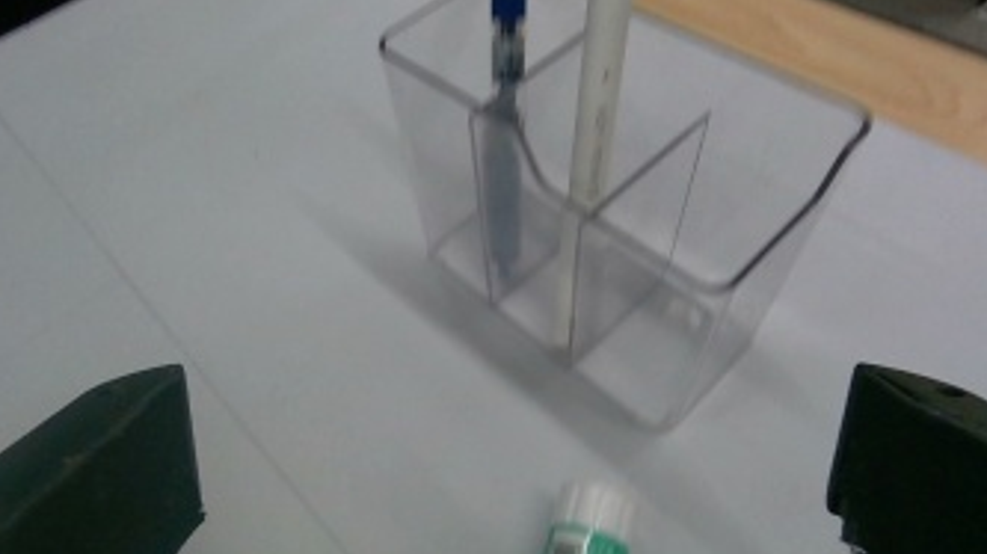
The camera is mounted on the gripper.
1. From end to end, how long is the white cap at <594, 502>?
2cm.
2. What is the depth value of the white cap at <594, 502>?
20cm.
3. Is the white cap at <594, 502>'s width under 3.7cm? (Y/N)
Y.
